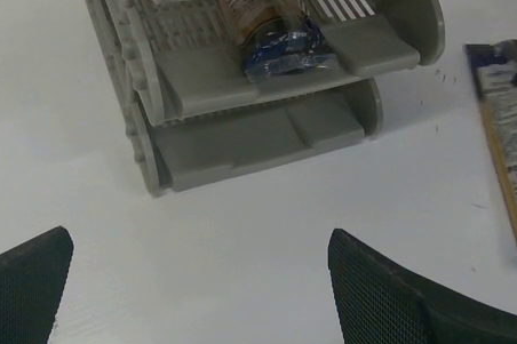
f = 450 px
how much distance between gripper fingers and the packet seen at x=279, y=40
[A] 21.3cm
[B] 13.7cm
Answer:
A
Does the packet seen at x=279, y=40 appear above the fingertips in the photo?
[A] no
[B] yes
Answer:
B
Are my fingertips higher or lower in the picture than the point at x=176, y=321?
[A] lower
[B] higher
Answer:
B
